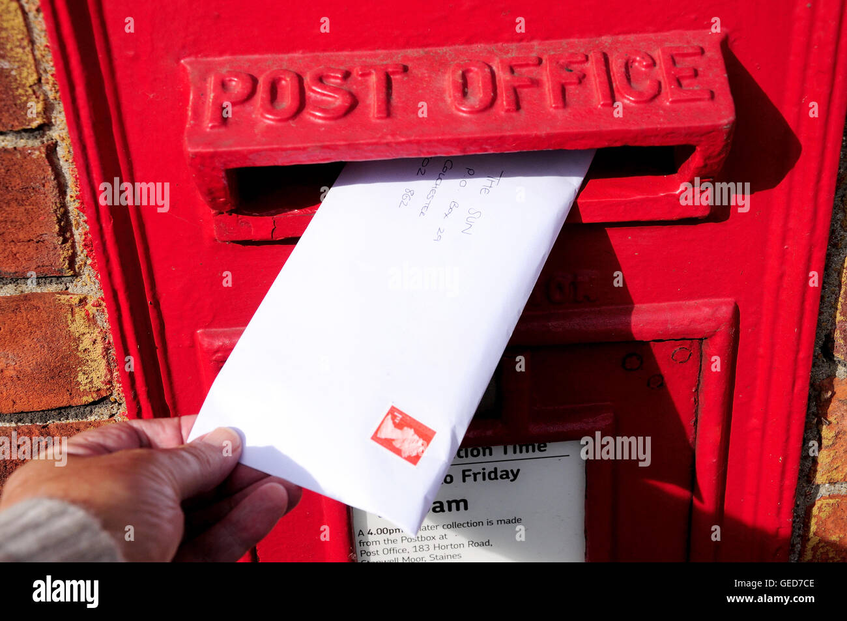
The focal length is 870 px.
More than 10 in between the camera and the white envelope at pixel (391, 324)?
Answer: Yep
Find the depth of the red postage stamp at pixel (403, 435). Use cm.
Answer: ~34.8 cm
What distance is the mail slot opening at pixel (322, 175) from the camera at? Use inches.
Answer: ~15.3 in
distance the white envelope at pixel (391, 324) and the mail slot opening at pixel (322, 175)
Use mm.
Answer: ~79 mm
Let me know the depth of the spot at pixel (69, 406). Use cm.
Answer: ~44.5 cm
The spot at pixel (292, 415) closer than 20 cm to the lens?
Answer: Nope
